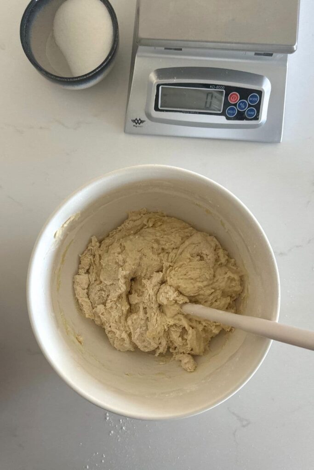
<question>What would you say the width of the white mixing bowl at column 91, row 341 is? (Unit: centimeters) Tell me briefly.</question>
<answer>About 26.6 cm.</answer>
<question>Width of the sourdough dough please. (Unit: centimeters) Tell me briefly.</question>
<answer>17.5 cm, roughly.</answer>
<question>checking depth order, the scale display screen or the bowl rim at column 58, row 366 nearer the camera? Answer in a sentence.</question>
<answer>The bowl rim is in front.</answer>
<question>Distance of the sourdough dough from the lens? (Unit: centimeters) Answer in a sentence.</question>
<answer>I'd say 64.0 cm.</answer>
<question>Check the length of the scale display screen. (Unit: centimeters) Tell me briefly.</question>
<answer>Roughly 7.4 cm.</answer>
